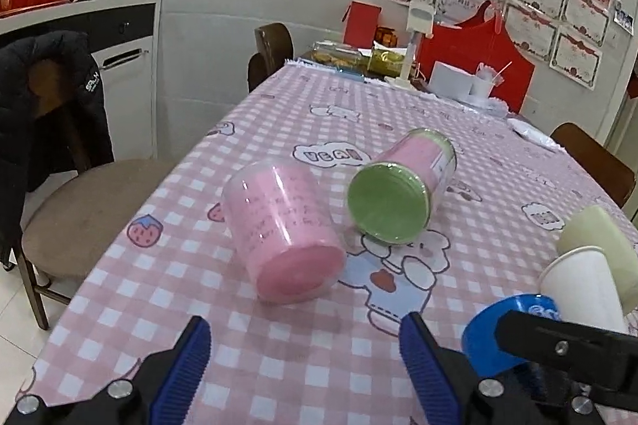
(1) For my lab report, what is the width of the small pink cup located at <289, 248>? Tell me briefly.
Solution: Probably around 5.6 cm.
(2) how long is the small pink cup located at <289, 248>
Tell me briefly.
Solution: My estimate is 8.8 cm.
(3) Pick the farther one: the small pink cup located at <289, 248> or the can located at <394, 195>. Tell me briefly.
Solution: Probably the can.
(4) Camera-to-white cup located at <578, 280> range? Answer in a sentence.
Solution: The camera is 18.8 cm from the white cup located at <578, 280>.
